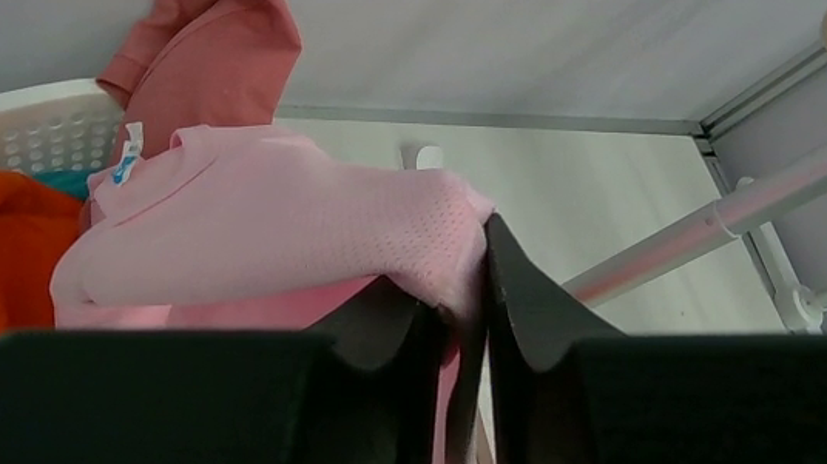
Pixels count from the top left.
Whether the white basket at x=33, y=128 is to the gripper's right.
No

How far forward must the end effector still travel before its fingertips draw level with the white basket at x=33, y=128?
About 6.1 inches

